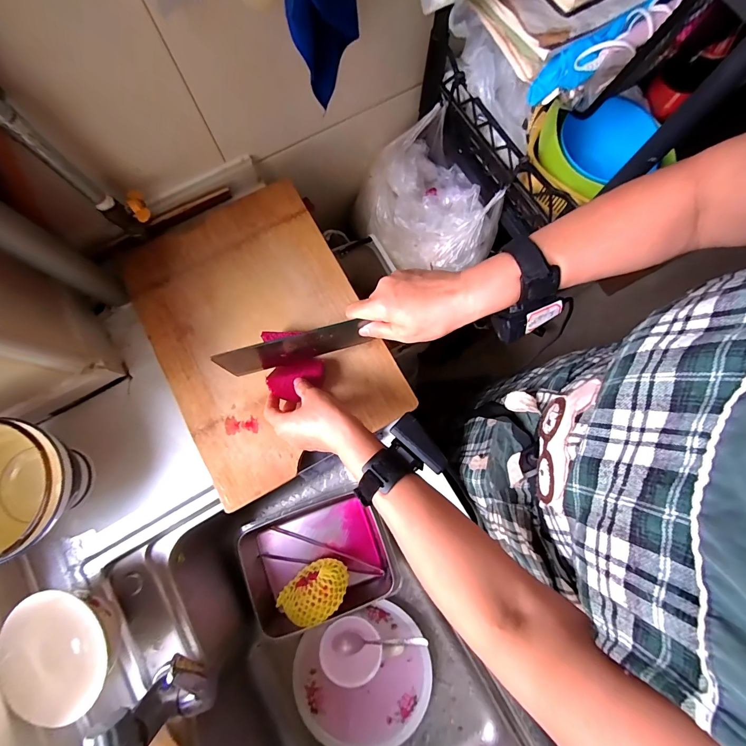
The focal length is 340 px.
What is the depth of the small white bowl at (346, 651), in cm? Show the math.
Edge pixels: (351, 615), (351, 688)
Physical size across the view: about 13.0 cm
Size in pixels = 688 - 615 = 73 px
Depth = focal length * physical size / size in pixels = 340 * 13.0 / 73 = 60.5 cm
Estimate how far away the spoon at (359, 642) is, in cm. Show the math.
Edge pixels: (333, 643), (428, 643)
Physical size across the view: about 16.6 cm
Size in pixels = 428 - 333 = 95 px
Depth = focal length * physical size / size in pixels = 340 * 16.6 / 95 = 59.4 cm
